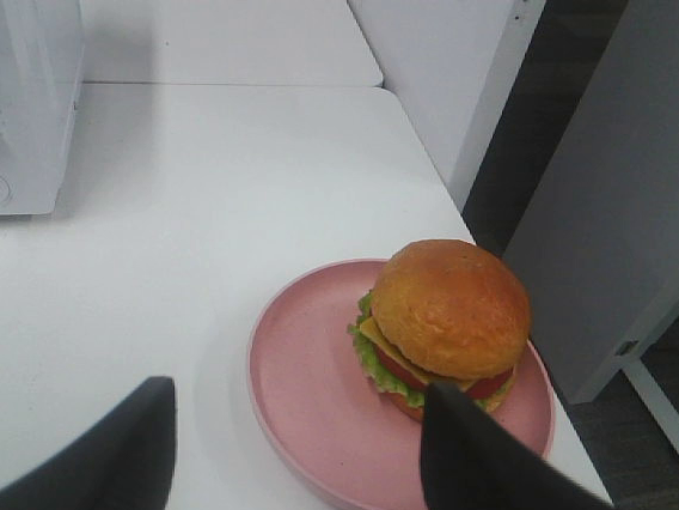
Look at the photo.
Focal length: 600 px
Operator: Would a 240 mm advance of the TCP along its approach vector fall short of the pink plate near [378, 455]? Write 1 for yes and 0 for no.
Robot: 0
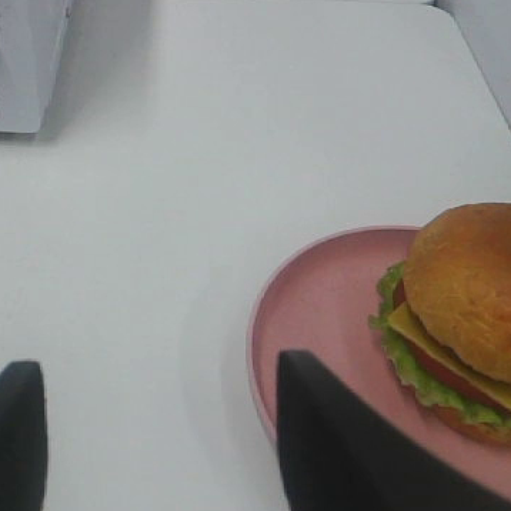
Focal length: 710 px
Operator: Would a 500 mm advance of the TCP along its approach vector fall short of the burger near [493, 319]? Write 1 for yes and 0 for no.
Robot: 0
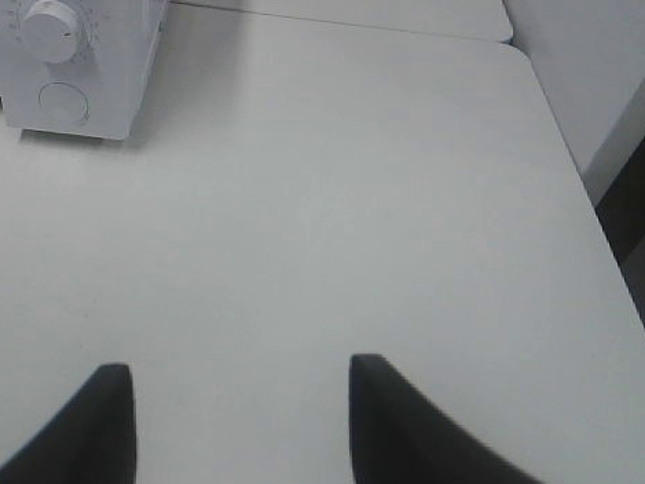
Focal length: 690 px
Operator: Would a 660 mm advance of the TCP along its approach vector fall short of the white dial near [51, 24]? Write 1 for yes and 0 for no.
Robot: 0
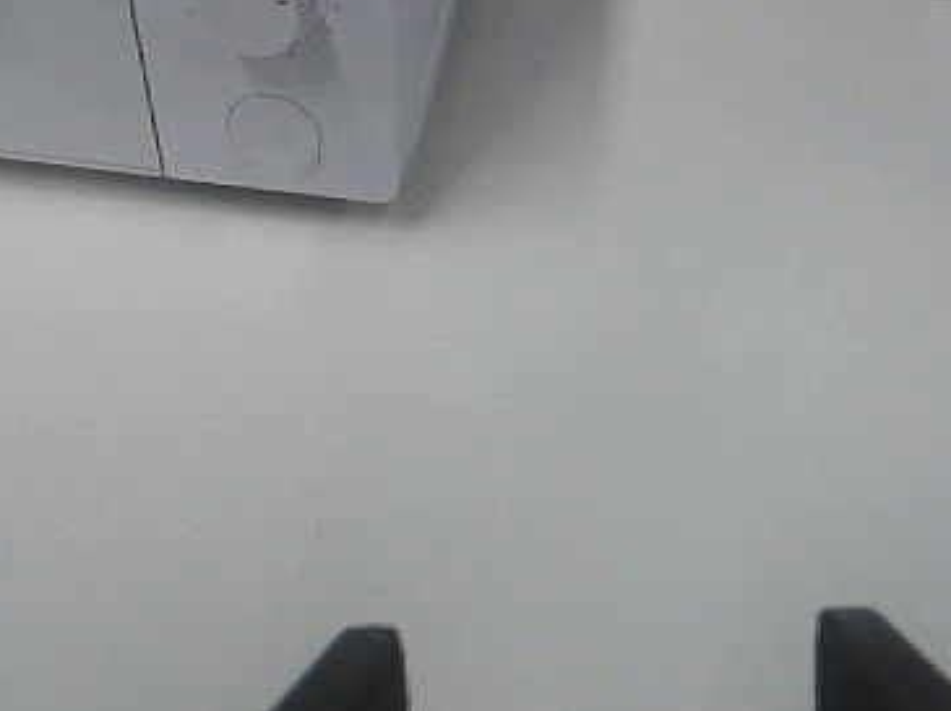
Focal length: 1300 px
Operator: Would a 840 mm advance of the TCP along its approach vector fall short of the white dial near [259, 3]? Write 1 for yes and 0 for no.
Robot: 0
